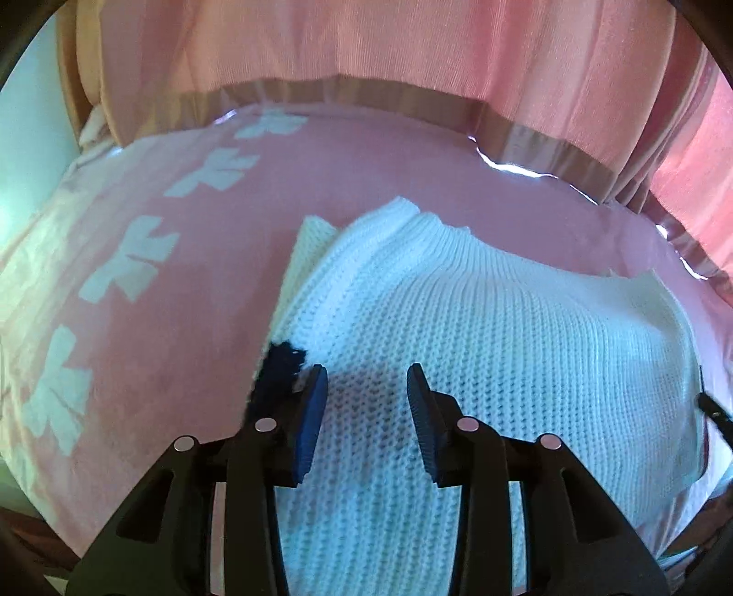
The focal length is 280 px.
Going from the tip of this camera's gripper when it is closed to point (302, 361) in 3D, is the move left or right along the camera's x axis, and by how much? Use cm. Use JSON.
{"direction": "left", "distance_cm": 2.7}

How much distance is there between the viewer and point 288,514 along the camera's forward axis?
0.290 feet

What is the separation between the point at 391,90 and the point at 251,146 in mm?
216

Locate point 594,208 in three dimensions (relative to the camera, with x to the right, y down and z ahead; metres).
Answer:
(0.400, -0.160, 0.350)

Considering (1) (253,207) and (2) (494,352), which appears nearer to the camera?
(2) (494,352)

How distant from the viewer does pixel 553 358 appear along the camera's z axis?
0.429ft

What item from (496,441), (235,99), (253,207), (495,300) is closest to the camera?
(496,441)

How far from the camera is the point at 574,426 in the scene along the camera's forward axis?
11.1 cm

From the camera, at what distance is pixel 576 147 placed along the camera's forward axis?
11.73 inches

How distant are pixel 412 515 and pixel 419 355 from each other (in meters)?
0.08

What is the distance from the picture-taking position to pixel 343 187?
273mm

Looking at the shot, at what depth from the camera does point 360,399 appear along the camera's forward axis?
0.12 meters

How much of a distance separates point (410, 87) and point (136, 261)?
408mm

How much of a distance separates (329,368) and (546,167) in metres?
0.44

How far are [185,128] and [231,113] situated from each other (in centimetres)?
8.0

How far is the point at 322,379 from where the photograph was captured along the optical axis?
0.358 ft

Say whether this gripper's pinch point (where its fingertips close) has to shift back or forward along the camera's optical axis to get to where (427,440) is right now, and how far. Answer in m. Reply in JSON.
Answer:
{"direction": "back", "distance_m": 0.048}

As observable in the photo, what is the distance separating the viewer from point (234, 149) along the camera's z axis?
0.31 metres

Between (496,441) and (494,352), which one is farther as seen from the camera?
(494,352)

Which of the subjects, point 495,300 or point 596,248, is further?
point 596,248

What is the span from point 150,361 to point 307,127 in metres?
0.36

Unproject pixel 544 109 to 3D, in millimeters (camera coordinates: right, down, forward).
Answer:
(247, -263, 261)

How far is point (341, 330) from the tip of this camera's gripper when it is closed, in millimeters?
24

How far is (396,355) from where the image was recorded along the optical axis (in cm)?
13.2

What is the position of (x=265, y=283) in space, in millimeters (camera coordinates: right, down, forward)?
(-72, -13, 196)

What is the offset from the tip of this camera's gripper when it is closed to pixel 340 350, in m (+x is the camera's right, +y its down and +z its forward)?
(-0.011, -0.011, 0.001)

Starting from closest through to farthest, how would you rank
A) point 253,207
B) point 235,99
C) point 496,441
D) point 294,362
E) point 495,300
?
point 496,441, point 294,362, point 495,300, point 253,207, point 235,99
